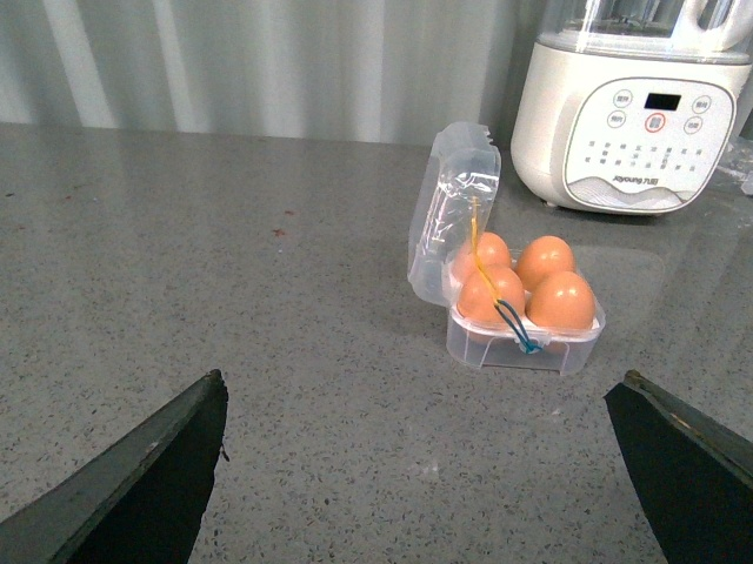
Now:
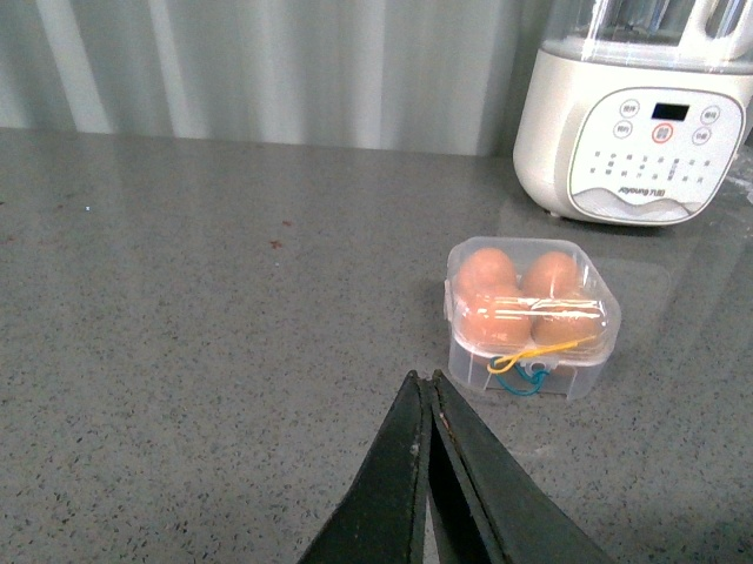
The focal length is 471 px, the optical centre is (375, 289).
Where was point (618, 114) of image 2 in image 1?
[612, 104]
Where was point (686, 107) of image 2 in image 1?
[678, 97]
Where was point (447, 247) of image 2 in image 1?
hidden
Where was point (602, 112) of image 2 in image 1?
[597, 102]
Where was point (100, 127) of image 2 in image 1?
[105, 122]
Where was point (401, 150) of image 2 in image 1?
[401, 144]
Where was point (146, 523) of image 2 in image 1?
hidden
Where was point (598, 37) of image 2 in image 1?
[592, 29]
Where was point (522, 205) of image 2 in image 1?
[520, 195]
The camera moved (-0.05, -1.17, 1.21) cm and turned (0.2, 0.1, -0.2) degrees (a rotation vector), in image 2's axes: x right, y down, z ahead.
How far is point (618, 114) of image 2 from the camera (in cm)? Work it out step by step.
Same point in image 1: (612, 104)
Lens distortion: small
Without the rotation = (612, 104) rotated by (-0.2, -0.1, 0.2) degrees = (611, 107)
Parallax in x = 611 − 618 = -7 px, too small to triangulate
Depth ≈ 43.7 cm
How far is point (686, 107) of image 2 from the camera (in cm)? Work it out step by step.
Same point in image 1: (678, 97)
Lens distortion: small
Without the rotation = (678, 97) rotated by (-0.2, -0.1, 0.2) degrees = (677, 100)
Parallax in x = 677 − 686 = -9 px, too small to triangulate
Depth ≈ 42.7 cm
